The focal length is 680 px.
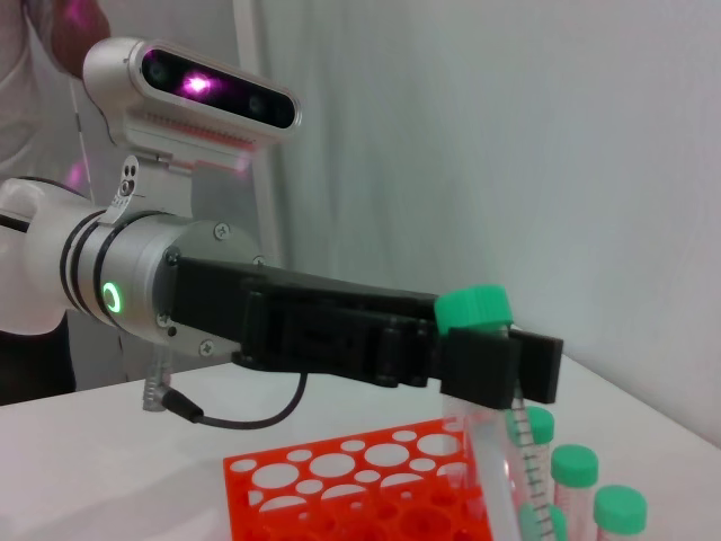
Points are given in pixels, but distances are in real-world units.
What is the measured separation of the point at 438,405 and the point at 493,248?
226 mm

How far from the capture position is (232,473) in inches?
17.50

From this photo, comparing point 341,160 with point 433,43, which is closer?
point 433,43

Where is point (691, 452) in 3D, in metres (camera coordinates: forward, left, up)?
(0.525, -0.246, -0.137)

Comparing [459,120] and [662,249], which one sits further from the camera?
[459,120]

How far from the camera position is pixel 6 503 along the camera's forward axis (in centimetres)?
48.6

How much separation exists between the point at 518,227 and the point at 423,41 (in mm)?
280

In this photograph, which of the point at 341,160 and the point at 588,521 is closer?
the point at 588,521

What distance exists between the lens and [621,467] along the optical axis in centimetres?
50.9

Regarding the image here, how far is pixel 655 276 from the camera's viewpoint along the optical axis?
1.830ft

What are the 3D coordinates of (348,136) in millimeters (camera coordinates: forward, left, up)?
(1083, 31, 215)

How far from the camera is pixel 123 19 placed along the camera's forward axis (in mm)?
1443

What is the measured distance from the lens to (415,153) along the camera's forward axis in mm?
891

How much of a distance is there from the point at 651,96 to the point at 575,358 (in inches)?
10.15

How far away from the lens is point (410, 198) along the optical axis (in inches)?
36.31

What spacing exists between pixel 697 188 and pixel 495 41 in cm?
28.9

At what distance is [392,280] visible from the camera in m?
1.01

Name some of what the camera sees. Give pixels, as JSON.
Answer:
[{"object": "rack", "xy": [327, 490]}]
